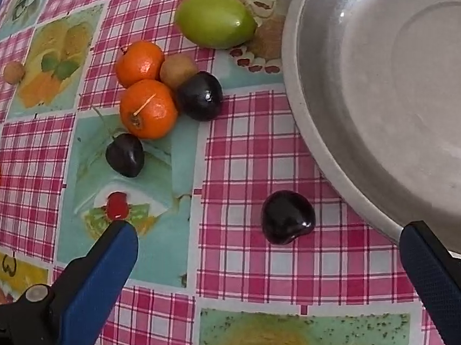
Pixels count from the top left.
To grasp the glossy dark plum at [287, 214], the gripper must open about 1.1 in.
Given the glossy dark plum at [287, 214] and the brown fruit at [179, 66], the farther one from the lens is the brown fruit.
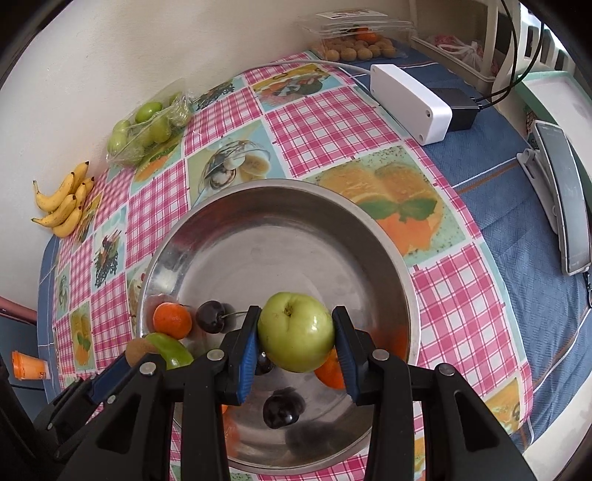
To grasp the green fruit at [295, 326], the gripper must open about 1.4 in.
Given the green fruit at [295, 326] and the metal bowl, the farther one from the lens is the metal bowl.
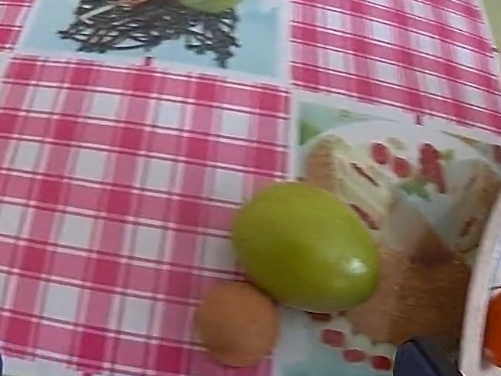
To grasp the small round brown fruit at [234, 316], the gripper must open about 1.1 in.
